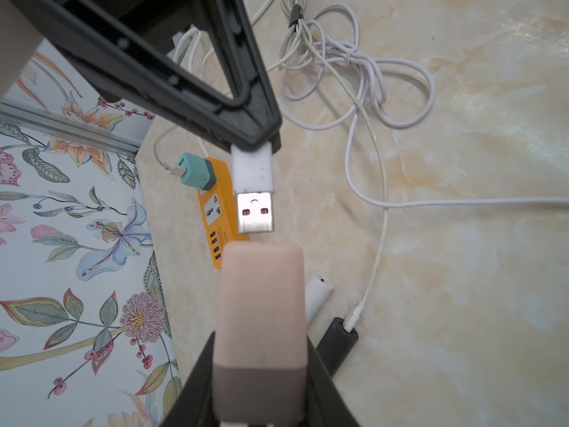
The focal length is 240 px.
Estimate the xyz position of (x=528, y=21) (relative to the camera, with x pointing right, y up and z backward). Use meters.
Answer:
(0.172, 0.128, -0.187)

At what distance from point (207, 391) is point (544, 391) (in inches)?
8.26

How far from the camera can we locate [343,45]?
10.46 inches

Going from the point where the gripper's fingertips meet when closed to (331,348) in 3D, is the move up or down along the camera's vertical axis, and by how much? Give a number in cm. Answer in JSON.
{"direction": "down", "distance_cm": 6.4}

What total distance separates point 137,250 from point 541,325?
0.59 m

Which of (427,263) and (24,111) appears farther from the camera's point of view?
(24,111)

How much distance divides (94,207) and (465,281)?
2.095 ft

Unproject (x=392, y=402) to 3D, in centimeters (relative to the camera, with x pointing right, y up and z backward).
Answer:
(8.6, -14.3, -20.7)

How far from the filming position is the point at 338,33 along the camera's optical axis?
280mm

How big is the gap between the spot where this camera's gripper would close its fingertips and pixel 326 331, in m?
0.15

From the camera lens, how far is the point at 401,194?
22.2 cm

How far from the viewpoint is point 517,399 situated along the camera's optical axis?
6.67 inches

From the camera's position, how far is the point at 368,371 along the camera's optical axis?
0.724ft

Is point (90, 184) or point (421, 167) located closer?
point (421, 167)

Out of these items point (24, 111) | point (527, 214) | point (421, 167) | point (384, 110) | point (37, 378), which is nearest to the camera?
point (527, 214)

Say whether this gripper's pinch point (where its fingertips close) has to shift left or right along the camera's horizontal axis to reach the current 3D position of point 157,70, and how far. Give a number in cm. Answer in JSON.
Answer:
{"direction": "left", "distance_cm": 2.6}

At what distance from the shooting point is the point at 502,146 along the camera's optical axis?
188 mm

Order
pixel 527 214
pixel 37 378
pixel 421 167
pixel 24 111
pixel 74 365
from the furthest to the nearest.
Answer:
pixel 24 111 > pixel 74 365 > pixel 37 378 > pixel 421 167 > pixel 527 214

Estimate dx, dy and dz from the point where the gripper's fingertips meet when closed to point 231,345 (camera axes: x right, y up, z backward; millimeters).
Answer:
(-3, 19, 38)

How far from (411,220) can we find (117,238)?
0.55m

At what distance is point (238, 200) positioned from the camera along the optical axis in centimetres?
7.8

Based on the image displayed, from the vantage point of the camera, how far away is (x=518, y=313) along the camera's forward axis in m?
0.17

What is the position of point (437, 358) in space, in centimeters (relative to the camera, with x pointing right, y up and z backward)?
(11.3, -10.1, -19.4)

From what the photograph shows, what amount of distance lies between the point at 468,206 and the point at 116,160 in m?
0.76

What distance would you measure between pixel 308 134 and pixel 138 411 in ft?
1.46

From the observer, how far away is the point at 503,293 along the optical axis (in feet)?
0.59

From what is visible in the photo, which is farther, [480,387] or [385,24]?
[385,24]
